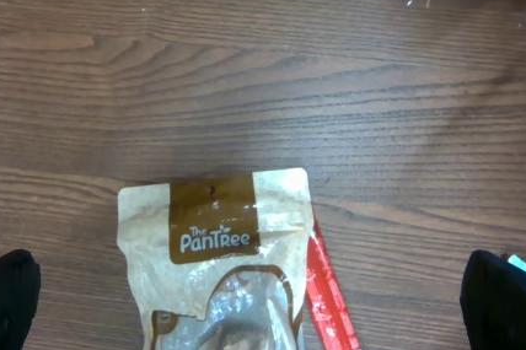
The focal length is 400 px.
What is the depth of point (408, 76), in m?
0.341
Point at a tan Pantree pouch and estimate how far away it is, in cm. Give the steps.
Pixel: (214, 231)
Edges: (127, 260), (305, 260)
Span in the image = 305 - 127 = 178 px
Actual span ~ 14.1 cm
Depth = focal length * actual span / span in the image = 400 * 14.1 / 178 = 31.7 cm
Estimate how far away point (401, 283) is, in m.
0.325
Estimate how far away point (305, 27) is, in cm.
34.8
